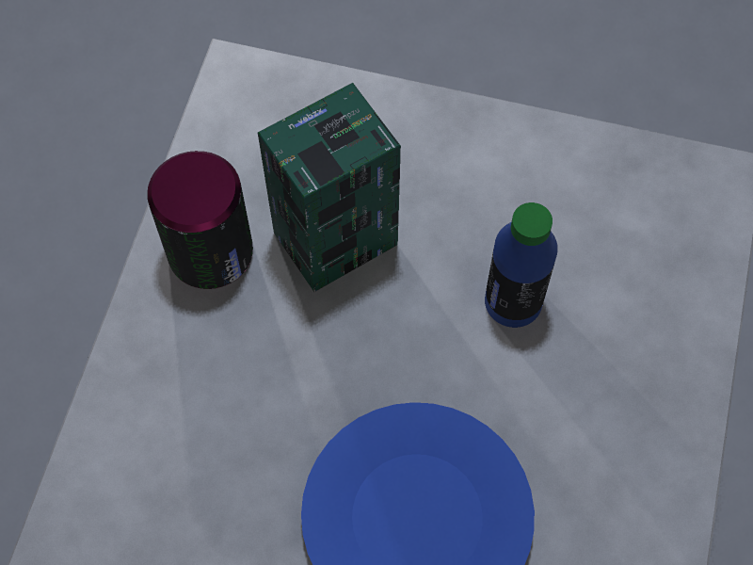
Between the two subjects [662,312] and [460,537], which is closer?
[460,537]

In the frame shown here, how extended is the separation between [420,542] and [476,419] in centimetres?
10.7

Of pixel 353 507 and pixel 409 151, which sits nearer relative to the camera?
pixel 353 507

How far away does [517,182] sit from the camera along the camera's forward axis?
1.09 metres

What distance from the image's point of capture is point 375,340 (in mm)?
1021

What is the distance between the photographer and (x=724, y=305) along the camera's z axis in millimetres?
1034

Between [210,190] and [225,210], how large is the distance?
22mm

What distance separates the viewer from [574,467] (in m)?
0.97

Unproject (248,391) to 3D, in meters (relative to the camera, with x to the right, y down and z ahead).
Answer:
(-0.105, 0.089, 1.001)

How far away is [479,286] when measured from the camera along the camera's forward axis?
1.04 meters

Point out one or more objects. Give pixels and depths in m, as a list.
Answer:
- box [332, 185]: 0.904 m

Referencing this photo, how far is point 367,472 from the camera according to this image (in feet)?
3.17

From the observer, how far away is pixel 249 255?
3.414 ft

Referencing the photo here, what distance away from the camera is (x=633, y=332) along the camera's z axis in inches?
40.30

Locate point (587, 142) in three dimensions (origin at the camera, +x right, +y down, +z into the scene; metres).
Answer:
(0.191, -0.127, 1.106)

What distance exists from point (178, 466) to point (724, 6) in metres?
1.41

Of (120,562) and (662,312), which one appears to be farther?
(662,312)

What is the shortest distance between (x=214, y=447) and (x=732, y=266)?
0.47m
